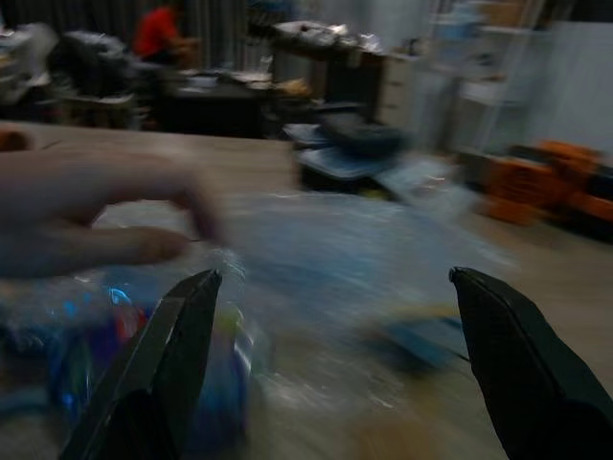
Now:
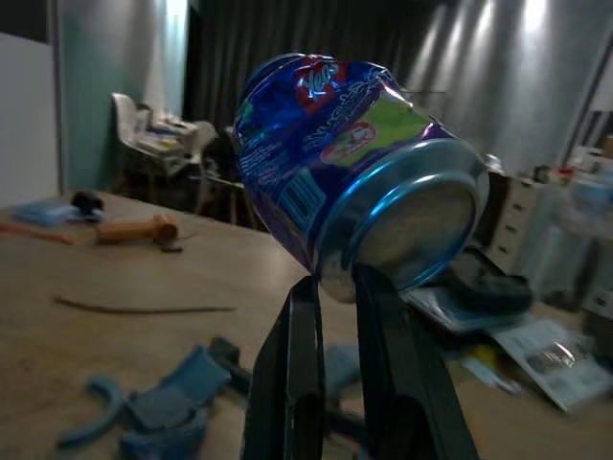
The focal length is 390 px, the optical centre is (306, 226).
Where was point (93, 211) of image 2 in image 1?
out of view
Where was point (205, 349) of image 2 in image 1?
hidden
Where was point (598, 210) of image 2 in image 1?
[454, 52]
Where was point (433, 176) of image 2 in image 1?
out of view
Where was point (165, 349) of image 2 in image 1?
hidden
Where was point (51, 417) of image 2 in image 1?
out of view
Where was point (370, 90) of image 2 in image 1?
moved
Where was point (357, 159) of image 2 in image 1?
moved
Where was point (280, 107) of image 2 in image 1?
moved
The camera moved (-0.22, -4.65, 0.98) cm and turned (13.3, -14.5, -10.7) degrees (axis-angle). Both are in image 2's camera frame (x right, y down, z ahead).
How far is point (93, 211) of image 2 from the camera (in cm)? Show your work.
Match in image 1: out of view, so can't triangulate
Estimated depth ≈ 67.7 cm
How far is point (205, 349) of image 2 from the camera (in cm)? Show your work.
Match in image 1: hidden, so can't triangulate
Estimated depth ≈ 37.2 cm
